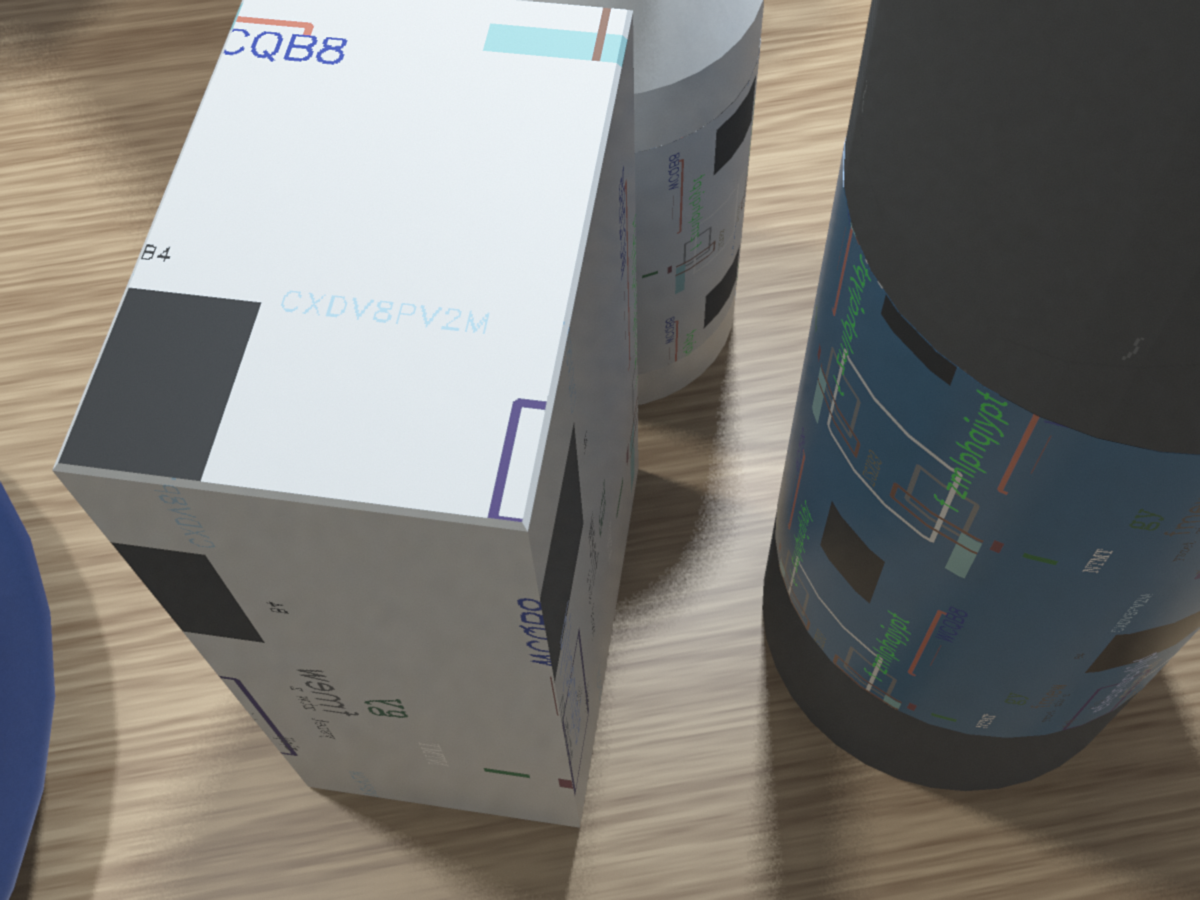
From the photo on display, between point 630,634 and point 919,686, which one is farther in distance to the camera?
point 630,634

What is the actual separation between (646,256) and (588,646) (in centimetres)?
9.0

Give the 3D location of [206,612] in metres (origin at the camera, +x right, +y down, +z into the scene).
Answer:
(-0.063, 0.026, 0.213)

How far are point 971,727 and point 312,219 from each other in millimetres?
161

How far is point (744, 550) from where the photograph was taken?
1.092ft

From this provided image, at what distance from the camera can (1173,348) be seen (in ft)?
0.492

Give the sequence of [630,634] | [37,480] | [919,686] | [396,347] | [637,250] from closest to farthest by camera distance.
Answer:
[396,347] < [919,686] < [637,250] < [630,634] < [37,480]

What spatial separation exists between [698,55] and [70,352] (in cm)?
20.5

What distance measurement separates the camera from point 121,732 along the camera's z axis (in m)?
0.315

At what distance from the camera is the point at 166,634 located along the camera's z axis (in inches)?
12.85

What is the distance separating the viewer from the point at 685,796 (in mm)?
303

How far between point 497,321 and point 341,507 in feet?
0.111

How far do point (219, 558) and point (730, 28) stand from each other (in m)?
0.143

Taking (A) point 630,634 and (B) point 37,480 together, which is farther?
(B) point 37,480

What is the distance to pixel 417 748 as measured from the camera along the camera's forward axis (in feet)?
0.865

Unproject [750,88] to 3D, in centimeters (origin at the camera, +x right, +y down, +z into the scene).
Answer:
(3.2, -7.6, 28.2)

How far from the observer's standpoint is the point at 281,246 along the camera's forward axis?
190 mm

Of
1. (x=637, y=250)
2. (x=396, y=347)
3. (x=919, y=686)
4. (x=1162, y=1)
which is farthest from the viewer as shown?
(x=637, y=250)

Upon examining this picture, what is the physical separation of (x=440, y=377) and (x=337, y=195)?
36 millimetres

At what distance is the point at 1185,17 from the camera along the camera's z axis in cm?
11.6

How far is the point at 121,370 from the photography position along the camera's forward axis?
0.181 meters

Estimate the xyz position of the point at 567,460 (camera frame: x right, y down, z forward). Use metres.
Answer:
(-0.005, 0.002, 0.199)

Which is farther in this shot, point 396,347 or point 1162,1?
point 396,347
